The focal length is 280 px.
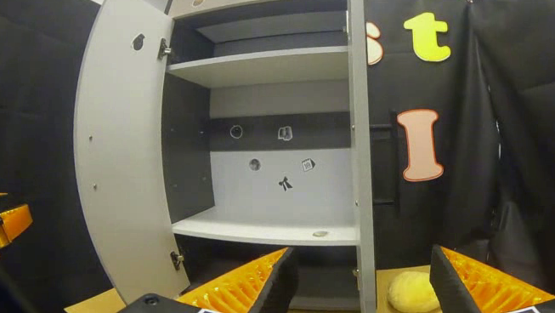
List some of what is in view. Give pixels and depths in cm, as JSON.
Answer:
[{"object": "yellow soft ball", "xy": [413, 293], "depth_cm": 58.0}]

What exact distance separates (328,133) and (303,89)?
0.17 meters

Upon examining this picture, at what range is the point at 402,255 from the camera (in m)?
0.97

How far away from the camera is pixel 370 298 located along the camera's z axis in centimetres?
27.7

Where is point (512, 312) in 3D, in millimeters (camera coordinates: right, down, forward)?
(69, 63, 50)

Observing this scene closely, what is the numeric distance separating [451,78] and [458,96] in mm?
93

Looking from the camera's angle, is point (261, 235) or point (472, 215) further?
point (472, 215)

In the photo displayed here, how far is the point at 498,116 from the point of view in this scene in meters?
0.78

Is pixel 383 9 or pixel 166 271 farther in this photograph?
pixel 383 9

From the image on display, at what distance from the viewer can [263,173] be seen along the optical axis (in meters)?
0.85

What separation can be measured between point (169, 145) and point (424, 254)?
1.04 metres

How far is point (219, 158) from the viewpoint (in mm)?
878

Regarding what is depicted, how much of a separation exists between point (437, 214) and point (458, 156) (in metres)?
0.29

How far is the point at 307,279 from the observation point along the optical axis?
0.67m

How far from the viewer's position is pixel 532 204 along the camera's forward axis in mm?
603

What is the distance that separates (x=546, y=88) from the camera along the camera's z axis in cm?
46.4

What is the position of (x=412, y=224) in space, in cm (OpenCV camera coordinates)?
(52.4, 32.2, 96.5)
